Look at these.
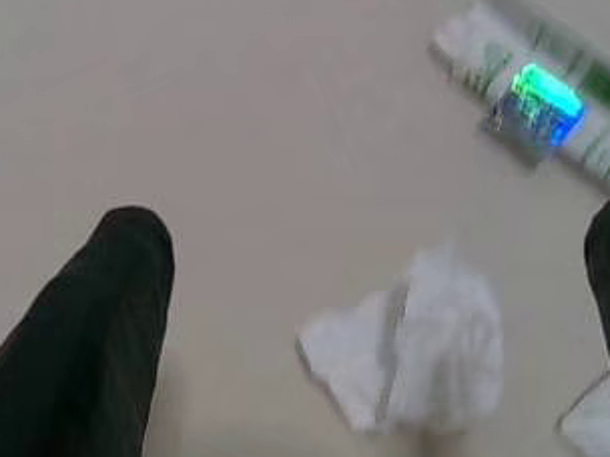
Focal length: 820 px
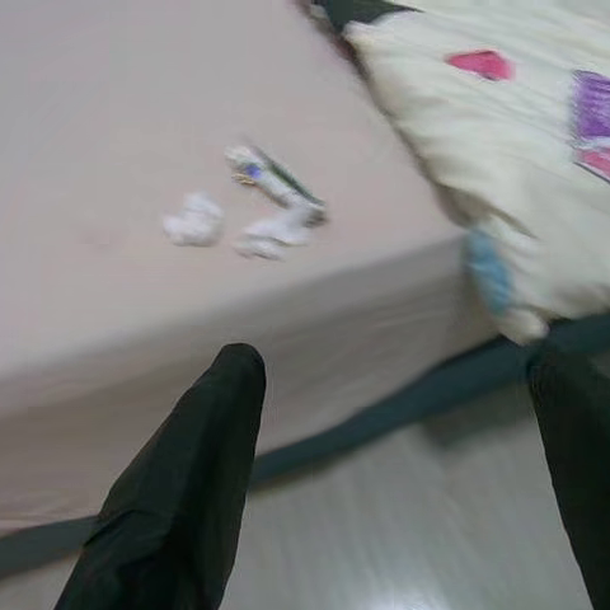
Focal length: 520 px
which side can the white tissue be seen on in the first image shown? Right.
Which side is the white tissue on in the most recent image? Left.
